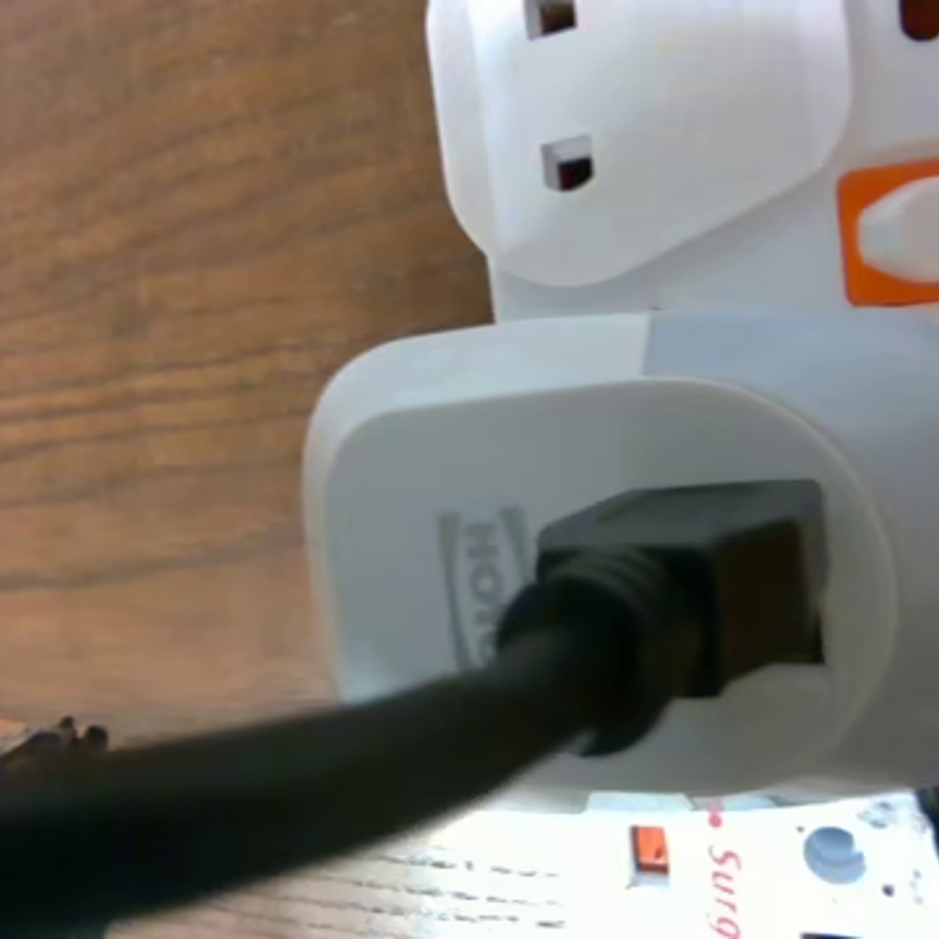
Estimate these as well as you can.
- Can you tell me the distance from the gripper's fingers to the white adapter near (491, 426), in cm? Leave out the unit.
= 4.3
